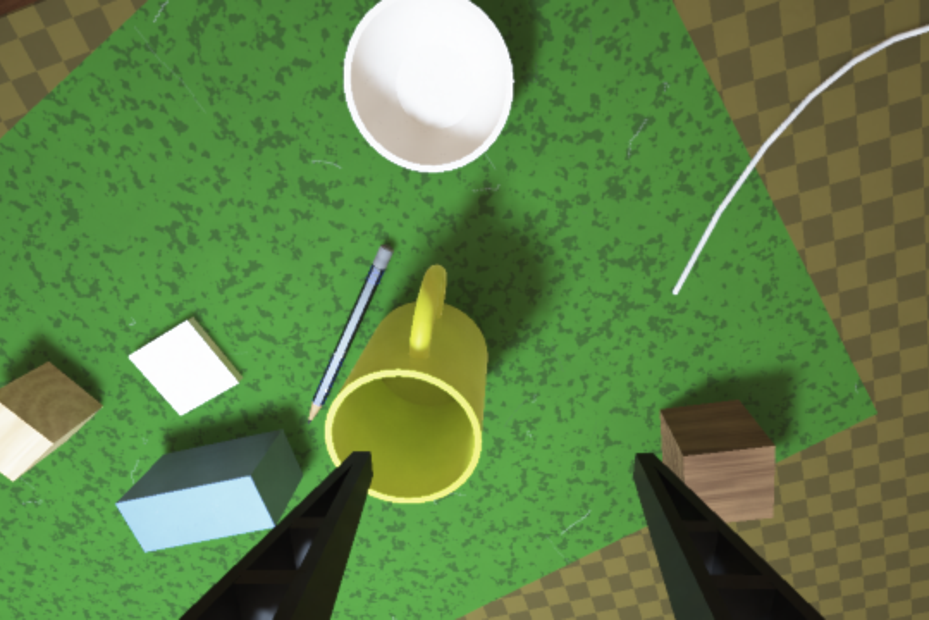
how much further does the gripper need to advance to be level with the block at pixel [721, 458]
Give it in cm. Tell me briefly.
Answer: 15.0 cm.
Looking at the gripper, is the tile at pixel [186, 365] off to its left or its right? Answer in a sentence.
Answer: I'm going with left.
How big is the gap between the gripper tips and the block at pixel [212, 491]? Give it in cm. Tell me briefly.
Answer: About 26.7 cm.
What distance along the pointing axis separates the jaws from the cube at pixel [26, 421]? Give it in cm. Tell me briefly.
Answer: About 16.1 cm, forward only.
